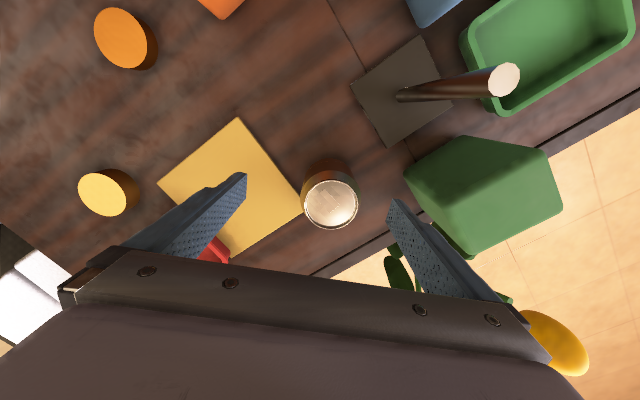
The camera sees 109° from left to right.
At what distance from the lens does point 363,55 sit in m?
0.26

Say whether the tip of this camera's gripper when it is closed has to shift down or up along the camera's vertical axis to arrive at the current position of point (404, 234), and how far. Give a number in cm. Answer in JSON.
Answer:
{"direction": "down", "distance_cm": 2.7}

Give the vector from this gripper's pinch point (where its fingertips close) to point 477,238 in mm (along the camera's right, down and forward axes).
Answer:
(145, 37, 3)

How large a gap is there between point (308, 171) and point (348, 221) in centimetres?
8.2

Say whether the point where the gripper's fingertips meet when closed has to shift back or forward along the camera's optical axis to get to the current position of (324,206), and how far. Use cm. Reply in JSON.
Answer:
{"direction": "forward", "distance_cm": 2.8}

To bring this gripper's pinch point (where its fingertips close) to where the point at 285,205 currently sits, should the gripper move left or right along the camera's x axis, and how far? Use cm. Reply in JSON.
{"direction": "left", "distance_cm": 4.8}

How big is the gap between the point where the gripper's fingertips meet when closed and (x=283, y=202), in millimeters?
126

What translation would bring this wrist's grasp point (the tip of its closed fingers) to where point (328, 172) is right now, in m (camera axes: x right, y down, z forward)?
(0.009, -0.026, 0.026)

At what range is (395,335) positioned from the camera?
0.06 meters

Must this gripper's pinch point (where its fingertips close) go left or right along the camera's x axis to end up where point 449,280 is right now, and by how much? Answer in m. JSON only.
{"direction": "right", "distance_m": 0.064}

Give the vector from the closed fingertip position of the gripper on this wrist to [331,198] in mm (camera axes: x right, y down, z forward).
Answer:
(12, 0, 24)

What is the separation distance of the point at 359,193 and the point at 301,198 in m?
0.06

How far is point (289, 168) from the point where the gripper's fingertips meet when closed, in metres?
0.12

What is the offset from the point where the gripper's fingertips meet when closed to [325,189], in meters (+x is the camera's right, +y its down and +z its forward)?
(0.006, -0.009, 0.021)

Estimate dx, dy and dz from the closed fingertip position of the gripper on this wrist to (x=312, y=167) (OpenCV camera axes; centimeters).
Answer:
(-0.8, -3.7, 7.0)

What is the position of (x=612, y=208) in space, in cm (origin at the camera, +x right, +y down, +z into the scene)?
(159.0, 4.6, 125.7)

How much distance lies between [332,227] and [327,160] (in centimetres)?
8.5

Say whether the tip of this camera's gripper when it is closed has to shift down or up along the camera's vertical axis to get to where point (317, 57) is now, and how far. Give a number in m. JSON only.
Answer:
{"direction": "up", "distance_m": 0.161}

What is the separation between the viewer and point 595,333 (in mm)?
1602

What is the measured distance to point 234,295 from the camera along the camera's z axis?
0.07m
